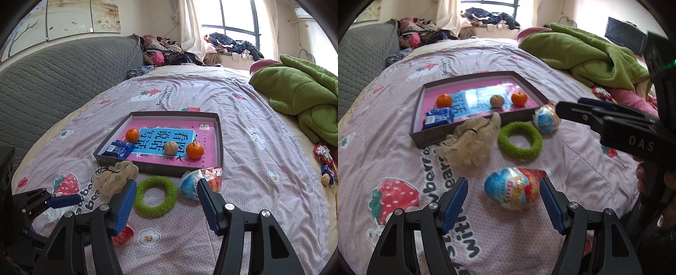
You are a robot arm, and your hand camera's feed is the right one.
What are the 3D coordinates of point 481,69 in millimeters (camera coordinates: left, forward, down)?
(95, 455, -300)

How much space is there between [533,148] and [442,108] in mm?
196

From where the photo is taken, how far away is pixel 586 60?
0.485 metres

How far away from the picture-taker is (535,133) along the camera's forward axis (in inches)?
8.69

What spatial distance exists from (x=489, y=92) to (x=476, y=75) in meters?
0.096

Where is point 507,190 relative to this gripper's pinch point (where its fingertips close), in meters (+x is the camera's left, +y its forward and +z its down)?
(-0.003, 0.003, 0.013)

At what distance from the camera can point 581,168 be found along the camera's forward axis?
21.1 centimetres

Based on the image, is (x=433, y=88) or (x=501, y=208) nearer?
(x=501, y=208)

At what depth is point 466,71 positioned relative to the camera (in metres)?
0.436

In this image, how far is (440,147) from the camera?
0.162 m

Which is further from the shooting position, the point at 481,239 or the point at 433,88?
the point at 433,88

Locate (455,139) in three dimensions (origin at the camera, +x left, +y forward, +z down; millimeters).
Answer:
(67, 166, -7)

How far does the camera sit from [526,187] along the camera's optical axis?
0.135 m

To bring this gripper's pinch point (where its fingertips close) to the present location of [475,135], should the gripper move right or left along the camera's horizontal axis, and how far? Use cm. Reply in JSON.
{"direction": "left", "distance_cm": 3.8}

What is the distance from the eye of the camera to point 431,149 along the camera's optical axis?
0.207 meters

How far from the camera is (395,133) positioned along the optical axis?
0.215 metres

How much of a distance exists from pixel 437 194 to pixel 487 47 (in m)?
0.894

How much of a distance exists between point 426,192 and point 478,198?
78 millimetres

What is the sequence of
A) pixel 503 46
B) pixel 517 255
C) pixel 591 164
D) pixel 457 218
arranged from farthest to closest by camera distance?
pixel 503 46 → pixel 591 164 → pixel 457 218 → pixel 517 255

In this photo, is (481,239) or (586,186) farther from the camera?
(586,186)

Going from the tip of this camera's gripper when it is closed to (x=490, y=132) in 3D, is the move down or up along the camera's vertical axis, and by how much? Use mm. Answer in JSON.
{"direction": "up", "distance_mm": 51}

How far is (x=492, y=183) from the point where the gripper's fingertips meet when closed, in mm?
20

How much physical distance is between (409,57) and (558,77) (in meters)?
1.201

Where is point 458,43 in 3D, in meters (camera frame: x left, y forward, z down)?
(0.460, 0.936, -0.999)

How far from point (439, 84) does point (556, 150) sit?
371 mm

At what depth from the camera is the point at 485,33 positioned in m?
1.947

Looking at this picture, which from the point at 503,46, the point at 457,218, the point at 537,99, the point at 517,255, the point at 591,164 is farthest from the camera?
the point at 503,46
